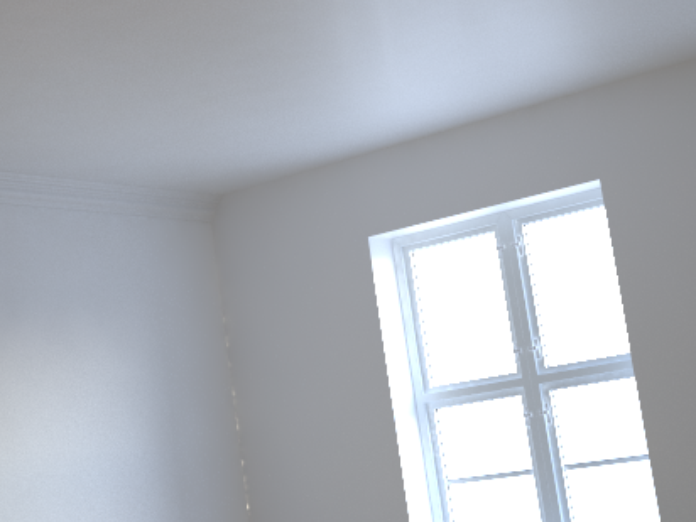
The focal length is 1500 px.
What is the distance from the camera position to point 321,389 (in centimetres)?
719

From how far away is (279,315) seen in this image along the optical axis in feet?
24.1

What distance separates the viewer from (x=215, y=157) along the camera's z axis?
6696 mm

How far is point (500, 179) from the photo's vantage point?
6671 millimetres

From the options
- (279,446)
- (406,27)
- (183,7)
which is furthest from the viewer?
(279,446)

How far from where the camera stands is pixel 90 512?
258 inches

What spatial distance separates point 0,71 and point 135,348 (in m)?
2.30

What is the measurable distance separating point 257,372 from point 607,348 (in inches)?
69.7

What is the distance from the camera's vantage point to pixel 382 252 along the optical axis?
714 cm

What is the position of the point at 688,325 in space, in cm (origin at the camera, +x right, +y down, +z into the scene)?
(137, 26, 616)

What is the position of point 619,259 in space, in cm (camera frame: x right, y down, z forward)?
(113, -1, 634)

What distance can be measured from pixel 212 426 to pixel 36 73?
2742 millimetres

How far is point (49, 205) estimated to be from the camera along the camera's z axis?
668 centimetres

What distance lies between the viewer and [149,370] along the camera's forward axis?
703cm

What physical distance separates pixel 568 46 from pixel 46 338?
2.58m

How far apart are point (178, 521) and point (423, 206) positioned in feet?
6.07

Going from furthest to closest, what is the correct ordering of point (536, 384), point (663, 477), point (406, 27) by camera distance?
point (536, 384), point (663, 477), point (406, 27)

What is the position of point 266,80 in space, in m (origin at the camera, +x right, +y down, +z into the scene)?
(-0.30, -0.67, 5.53)

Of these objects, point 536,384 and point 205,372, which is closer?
point 536,384

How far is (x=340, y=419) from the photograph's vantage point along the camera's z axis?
280 inches

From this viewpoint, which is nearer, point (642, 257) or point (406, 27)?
point (406, 27)

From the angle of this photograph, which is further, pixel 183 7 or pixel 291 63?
pixel 291 63

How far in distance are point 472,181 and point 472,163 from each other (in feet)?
0.28
